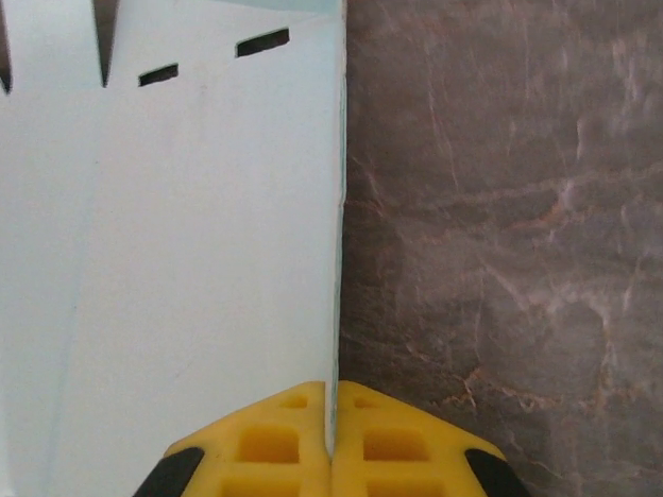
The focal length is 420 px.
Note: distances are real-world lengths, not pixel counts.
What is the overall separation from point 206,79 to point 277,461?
124 mm

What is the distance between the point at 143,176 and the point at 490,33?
123 mm

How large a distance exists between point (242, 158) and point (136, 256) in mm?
48

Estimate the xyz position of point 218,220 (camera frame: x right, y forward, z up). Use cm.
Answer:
(-3.6, 13.0, 0.9)

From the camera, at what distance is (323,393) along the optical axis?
83 mm

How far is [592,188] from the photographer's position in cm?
11.2

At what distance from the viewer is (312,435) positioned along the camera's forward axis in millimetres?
68

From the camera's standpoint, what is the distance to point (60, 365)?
0.14 m

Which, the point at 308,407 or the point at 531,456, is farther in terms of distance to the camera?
the point at 531,456

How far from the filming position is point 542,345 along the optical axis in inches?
4.25

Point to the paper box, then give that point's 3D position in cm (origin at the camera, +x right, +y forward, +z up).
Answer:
[182,261], at (-4.7, 13.1, -0.4)

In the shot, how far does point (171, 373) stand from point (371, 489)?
0.09 metres

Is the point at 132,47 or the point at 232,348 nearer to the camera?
the point at 232,348

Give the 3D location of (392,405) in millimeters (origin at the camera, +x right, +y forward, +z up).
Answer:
(12, 79, -30)

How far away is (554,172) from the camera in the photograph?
4.55 inches

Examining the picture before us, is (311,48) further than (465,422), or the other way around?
(311,48)

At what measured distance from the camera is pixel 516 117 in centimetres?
12.1

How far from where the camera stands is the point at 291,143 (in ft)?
0.43
